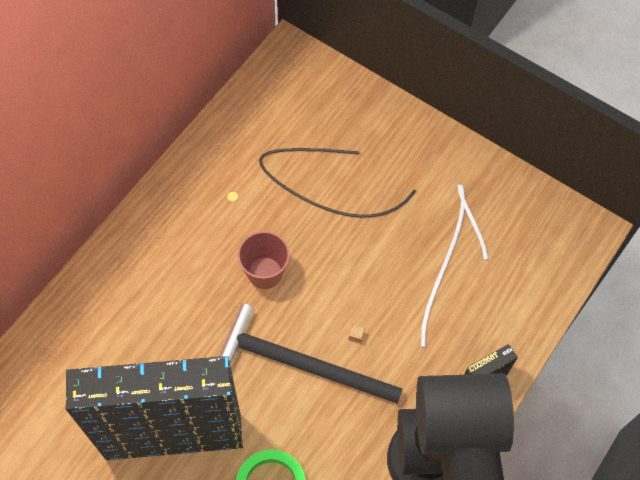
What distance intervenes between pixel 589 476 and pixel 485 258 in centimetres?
99.6

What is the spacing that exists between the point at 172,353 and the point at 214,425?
231mm

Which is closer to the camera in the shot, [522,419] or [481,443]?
[481,443]

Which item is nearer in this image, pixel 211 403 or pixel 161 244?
pixel 211 403

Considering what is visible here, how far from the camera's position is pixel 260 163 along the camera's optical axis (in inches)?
69.25

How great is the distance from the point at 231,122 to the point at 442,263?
1.482 ft

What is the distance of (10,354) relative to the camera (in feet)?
5.291

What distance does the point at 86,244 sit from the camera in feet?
5.561

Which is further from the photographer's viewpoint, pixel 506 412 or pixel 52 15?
pixel 52 15

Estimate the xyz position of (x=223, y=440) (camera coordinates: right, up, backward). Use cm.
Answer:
(-14.3, -29.7, -150.0)

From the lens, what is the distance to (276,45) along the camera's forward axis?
187.0 cm

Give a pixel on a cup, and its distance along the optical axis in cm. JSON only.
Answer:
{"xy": [263, 258], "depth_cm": 168.5}

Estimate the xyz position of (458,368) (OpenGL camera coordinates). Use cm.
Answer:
(22.1, -20.5, -161.4)

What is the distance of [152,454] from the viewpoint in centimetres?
153.7

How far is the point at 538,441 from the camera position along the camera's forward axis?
8.112 feet

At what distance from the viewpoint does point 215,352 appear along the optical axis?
161.9cm

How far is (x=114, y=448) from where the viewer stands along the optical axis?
148.2 centimetres

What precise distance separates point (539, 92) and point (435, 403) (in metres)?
0.645
